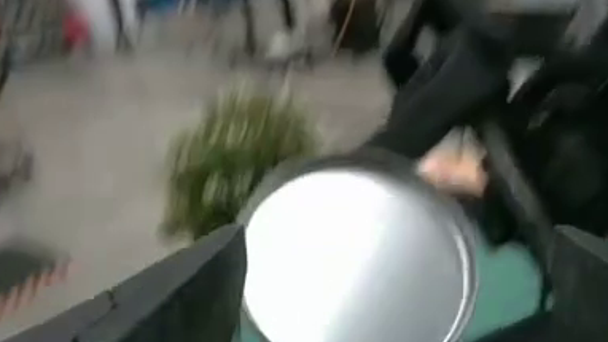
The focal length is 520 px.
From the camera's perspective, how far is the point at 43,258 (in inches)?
93.65

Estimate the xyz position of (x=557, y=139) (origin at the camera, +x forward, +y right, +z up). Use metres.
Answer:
(0.184, 0.095, 0.012)

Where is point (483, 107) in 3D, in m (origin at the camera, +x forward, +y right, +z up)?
(0.192, 0.069, 0.024)

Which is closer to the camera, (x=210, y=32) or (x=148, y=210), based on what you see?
(x=148, y=210)

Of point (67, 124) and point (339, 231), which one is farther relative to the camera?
point (67, 124)

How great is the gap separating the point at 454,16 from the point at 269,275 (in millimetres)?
126

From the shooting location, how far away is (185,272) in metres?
0.083

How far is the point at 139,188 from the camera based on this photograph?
9.399 ft

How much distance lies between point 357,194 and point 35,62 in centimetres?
574.6

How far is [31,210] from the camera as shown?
280.8 cm

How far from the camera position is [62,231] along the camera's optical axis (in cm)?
255.8

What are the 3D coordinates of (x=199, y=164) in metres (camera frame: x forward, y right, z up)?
(0.440, -0.085, 0.006)

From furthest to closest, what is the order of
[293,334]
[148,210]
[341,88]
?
[341,88] → [148,210] → [293,334]

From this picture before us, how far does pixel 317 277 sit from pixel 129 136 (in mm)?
3636

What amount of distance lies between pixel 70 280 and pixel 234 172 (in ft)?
6.649

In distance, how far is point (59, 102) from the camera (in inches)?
176.59

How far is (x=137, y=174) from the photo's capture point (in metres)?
3.035

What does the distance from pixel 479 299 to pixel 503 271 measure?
53 mm

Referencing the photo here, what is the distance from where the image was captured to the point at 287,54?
183.77 inches

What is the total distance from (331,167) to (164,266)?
0.259 feet

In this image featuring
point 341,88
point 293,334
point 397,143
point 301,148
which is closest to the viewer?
point 293,334

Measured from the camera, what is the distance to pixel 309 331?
0.429 feet

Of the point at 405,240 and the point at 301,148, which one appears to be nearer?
the point at 405,240
